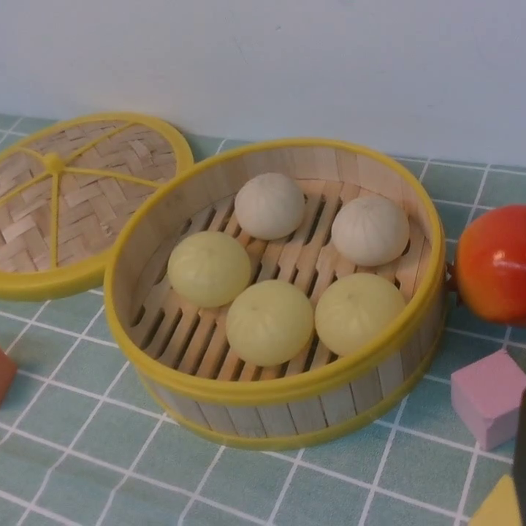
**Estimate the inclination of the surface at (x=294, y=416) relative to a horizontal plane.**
88°

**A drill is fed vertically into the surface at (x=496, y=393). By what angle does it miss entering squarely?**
2°

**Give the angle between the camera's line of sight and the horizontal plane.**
46°

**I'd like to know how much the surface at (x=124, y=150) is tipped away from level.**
4°

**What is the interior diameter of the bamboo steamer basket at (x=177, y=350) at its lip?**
21.0 centimetres

